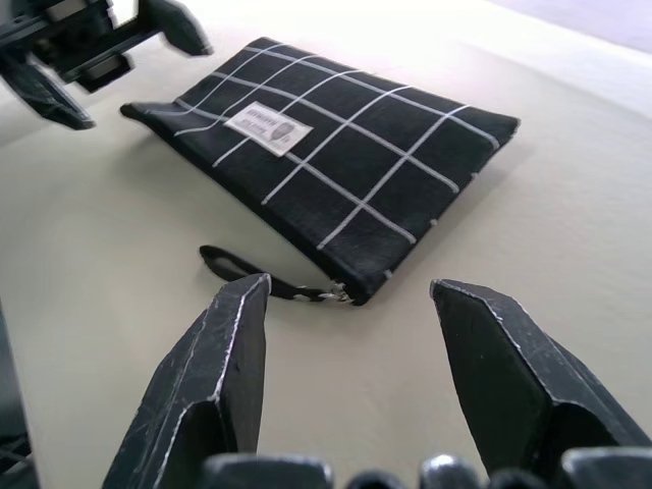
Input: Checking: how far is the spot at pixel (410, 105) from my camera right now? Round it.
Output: 23 centimeters
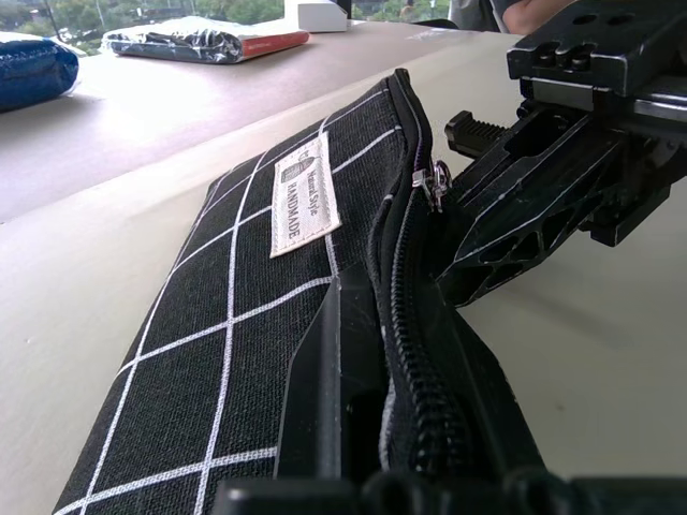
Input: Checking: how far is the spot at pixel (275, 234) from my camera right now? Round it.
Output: 15 centimeters
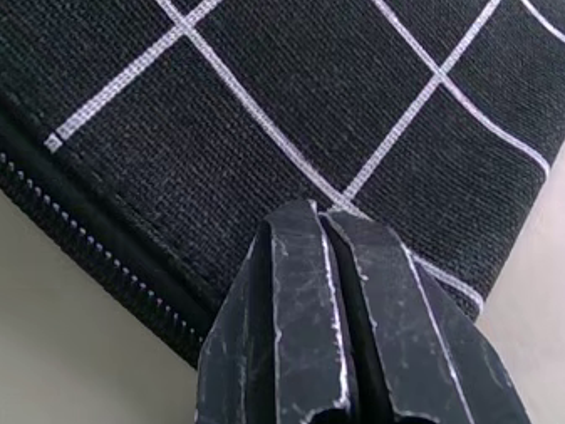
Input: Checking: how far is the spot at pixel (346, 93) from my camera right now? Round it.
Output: 11 centimeters
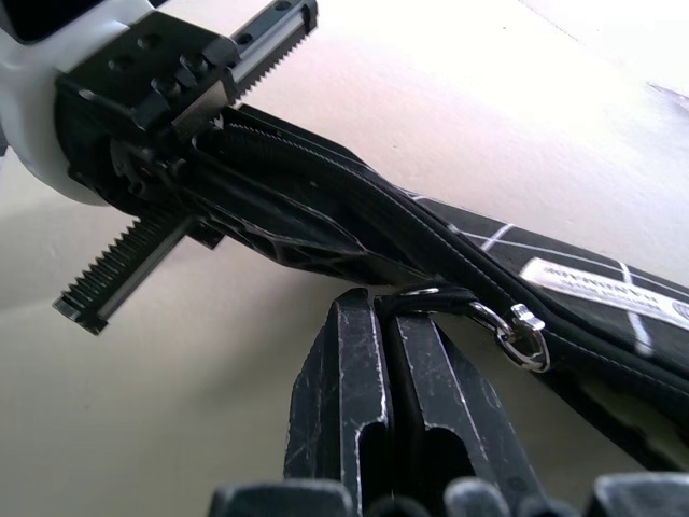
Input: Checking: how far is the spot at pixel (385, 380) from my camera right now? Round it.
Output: 6 centimeters
